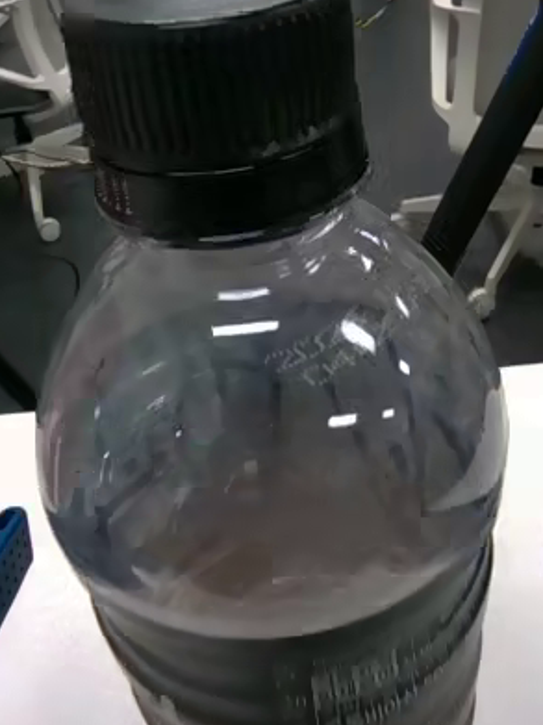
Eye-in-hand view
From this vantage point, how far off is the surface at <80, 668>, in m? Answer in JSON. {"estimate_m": 0.213}
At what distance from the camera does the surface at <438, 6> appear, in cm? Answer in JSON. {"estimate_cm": 143.2}
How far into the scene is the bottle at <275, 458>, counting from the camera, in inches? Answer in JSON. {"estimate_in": 3.2}
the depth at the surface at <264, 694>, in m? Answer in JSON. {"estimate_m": 0.097}
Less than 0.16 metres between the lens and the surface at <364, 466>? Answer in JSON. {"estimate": true}
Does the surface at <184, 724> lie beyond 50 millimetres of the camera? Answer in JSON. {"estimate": true}
